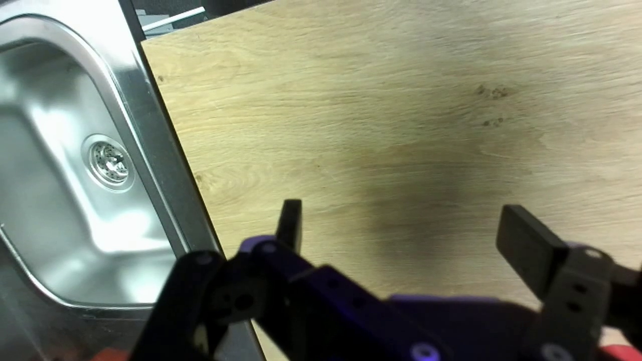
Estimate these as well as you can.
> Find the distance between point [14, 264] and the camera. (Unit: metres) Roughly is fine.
0.67 meters.
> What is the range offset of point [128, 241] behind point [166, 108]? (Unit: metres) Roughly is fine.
0.30 meters.
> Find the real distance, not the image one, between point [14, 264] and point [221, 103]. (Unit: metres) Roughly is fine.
0.58 meters.
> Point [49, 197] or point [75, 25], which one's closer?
Point [75, 25].
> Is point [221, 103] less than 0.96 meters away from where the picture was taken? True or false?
True.
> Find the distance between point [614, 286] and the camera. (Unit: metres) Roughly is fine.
0.11 meters.
